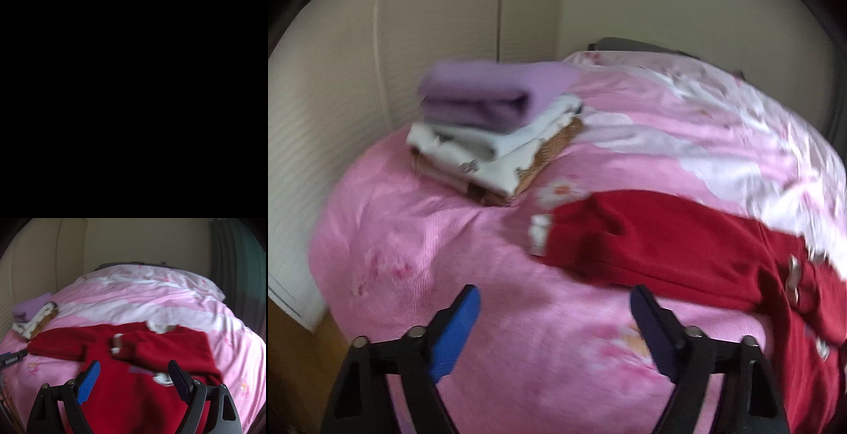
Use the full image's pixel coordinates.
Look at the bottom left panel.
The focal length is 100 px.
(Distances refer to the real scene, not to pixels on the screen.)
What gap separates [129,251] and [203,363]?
2.288 metres

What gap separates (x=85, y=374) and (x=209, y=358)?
297mm

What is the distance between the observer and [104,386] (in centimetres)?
16.6

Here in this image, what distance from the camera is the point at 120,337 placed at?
0.251 m

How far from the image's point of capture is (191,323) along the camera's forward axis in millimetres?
359

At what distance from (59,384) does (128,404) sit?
0.146 meters

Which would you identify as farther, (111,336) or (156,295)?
(156,295)

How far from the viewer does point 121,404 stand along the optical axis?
146mm

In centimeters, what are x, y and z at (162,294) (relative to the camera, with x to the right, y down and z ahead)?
(15.2, -19.8, 52.2)

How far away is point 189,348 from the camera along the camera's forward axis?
26.6cm

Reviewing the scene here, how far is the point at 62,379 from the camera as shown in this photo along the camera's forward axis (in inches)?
6.30

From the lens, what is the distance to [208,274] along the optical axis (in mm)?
1675

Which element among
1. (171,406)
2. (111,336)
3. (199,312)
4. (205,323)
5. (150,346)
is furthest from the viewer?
(199,312)

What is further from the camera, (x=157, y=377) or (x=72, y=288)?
(x=72, y=288)

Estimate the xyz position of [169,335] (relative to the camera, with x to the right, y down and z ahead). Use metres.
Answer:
(0.104, 0.013, 0.299)

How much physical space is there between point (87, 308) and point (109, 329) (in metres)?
0.222

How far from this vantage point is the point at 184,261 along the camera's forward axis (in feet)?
5.473
